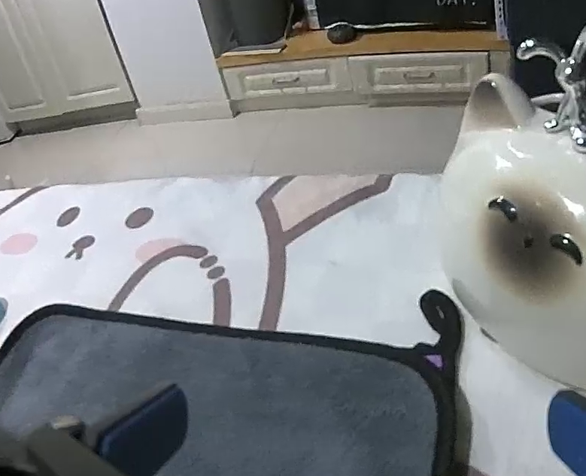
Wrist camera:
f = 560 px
Input: Please report the distance between the lens and the spot at (224, 142). Answer in cm.
Output: 206 centimeters.
Input: The spot at (293, 3) — depth, in cm?
Output: 202 centimeters.
Input: Guess how far the spot at (429, 60) is from the lens. Answer in cm.
Output: 179 centimeters.
Input: distance camera the spot at (28, 154)
Answer in cm.
Output: 249 centimeters.
Input: what is distance of the spot at (417, 327) to the camera
Answer in cm.
Output: 30 centimeters.
Input: How far does the spot at (159, 157) lie from the point of view of this shot, in cm?
Output: 209 centimeters.
Input: What's the depth of the spot at (419, 27) in this frame, in cm?
Output: 183 centimeters.
